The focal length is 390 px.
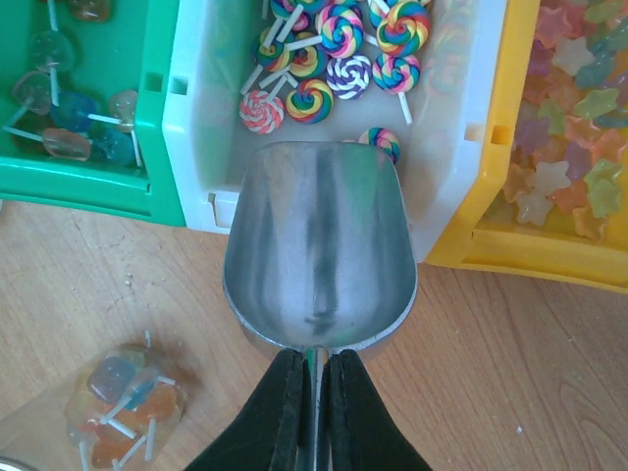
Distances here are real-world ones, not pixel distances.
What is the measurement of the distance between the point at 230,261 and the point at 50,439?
0.662 ft

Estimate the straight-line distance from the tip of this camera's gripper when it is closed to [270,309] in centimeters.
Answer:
2.0

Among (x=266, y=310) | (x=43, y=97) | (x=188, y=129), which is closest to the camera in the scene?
(x=266, y=310)

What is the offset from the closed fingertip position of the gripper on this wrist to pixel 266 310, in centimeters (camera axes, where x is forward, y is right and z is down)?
(0.4, -1.4, -1.4)

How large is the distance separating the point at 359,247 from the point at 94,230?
178mm

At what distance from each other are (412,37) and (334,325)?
16.7 cm

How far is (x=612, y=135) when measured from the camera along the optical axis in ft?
0.697

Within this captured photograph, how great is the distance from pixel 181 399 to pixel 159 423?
0.078 feet

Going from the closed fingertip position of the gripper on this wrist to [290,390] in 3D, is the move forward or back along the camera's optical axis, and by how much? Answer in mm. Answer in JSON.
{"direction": "back", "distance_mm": 23}

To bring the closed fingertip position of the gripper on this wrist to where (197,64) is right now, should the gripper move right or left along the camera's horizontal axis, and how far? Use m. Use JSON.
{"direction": "left", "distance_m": 0.045}

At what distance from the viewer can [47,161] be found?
178 millimetres

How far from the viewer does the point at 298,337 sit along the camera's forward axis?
96 millimetres

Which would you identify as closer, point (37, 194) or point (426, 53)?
point (37, 194)

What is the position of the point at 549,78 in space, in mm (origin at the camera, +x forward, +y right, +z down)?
(209, 129, -86)

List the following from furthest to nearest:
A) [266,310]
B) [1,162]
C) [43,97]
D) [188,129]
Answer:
[43,97], [1,162], [188,129], [266,310]

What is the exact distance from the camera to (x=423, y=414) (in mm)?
232

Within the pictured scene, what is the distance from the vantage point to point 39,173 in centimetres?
17.6

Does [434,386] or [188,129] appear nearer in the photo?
[188,129]

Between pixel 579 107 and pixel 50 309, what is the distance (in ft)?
1.067

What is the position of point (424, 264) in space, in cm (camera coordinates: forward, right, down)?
(22.6, 6.5, 1.7)

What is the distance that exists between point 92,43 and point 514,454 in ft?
1.135

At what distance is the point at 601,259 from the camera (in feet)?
0.612

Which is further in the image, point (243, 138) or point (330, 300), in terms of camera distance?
point (243, 138)

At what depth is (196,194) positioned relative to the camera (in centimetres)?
17.2

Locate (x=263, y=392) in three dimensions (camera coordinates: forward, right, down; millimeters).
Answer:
(70, -9, 29)

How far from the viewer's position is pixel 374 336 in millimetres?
96

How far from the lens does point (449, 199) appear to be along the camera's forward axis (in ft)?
0.510
